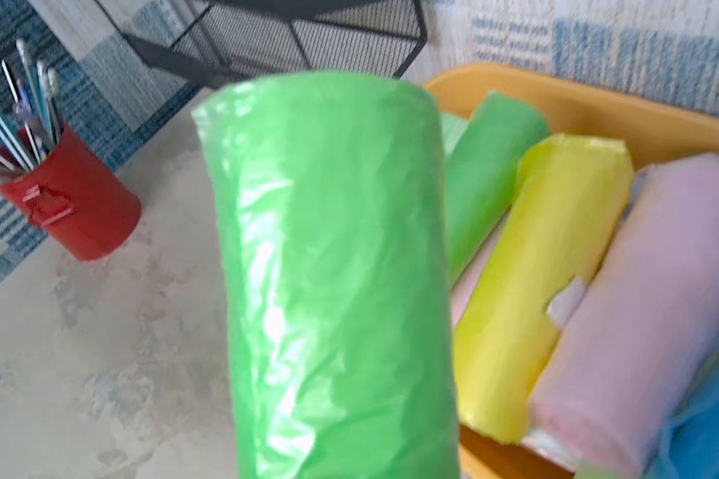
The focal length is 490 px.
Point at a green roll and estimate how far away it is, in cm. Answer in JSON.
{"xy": [322, 146], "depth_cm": 7.3}
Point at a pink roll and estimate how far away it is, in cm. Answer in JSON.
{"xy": [687, 248], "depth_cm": 20.3}
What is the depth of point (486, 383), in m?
0.220
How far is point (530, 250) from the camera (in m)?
0.229
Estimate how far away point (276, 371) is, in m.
0.074
